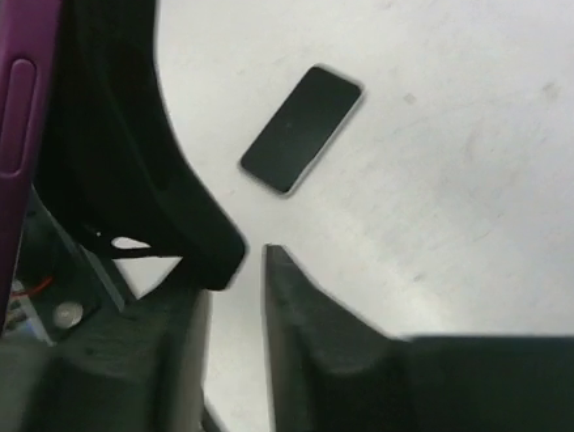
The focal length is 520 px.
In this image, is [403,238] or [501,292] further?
[403,238]

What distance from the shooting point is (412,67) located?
21.09 inches

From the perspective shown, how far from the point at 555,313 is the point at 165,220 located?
0.425 m

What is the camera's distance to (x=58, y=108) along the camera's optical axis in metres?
0.071

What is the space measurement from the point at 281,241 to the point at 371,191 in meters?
0.100

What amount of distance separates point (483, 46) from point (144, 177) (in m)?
0.518

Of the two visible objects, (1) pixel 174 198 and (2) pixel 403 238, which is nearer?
(1) pixel 174 198

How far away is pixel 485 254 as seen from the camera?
0.463 metres

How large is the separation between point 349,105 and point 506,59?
159 millimetres

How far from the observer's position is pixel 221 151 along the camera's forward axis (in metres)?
0.556

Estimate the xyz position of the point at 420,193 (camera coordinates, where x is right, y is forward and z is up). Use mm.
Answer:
(124, 493, 22)

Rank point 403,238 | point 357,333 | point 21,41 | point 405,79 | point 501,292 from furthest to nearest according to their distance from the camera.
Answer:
point 405,79
point 403,238
point 501,292
point 357,333
point 21,41

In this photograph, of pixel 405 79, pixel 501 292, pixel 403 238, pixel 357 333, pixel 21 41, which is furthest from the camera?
pixel 405 79

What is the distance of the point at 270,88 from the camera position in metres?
0.567

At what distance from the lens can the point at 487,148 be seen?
492mm

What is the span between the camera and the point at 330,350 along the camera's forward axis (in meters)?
0.074

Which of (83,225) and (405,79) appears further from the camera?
(405,79)

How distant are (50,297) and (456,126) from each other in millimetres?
455

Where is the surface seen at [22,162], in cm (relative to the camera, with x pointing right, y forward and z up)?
(-3.3, 6.2, 0.7)

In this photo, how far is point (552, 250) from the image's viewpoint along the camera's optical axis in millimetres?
452

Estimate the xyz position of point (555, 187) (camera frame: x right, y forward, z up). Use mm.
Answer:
(235, 468, 25)

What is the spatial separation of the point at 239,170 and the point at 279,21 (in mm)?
191

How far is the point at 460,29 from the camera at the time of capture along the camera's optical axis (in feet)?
1.761
